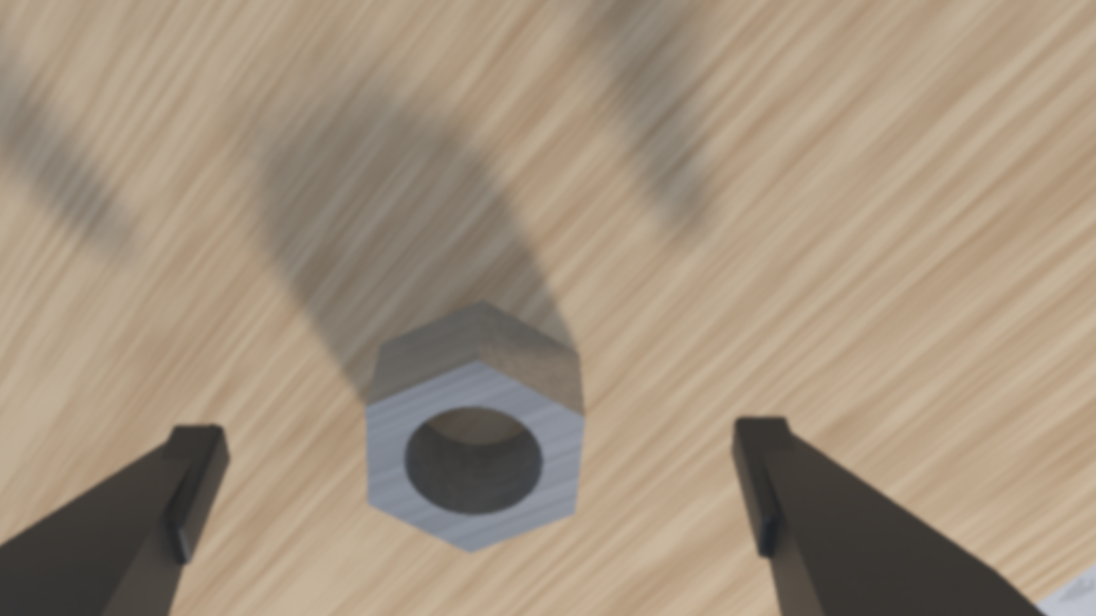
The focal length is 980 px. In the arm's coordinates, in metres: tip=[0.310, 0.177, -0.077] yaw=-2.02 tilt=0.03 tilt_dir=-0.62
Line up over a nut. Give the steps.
Nut: at (466, 475)
Going straight down, the gripper lands at: (482, 383)
Gap right in the picture: about -0.003 m
Gap up in the picture: about -0.012 m
Picture right, in the arm's axes = (cos(yaw), sin(yaw)) = (cos(-2.02), sin(-2.02)) = (-0.434, -0.901)
Picture up, in the arm's axes = (-sin(yaw), cos(yaw)) = (0.901, -0.434)
Move = gap right * picture right + gap up * picture up = -0.003 * (-0.434, -0.901) + (-0.012) * (0.901, -0.434) = (-0.010, 0.008) m
New position = tip + move = (0.310, 0.177) + (-0.010, 0.008) = (0.300, 0.185) m
Length of the move = sqrt((-0.010)^2 + 0.008^2) = 0.013 m
Already lined up (within 0.02 m)? 0.013 < 0.02, so yes
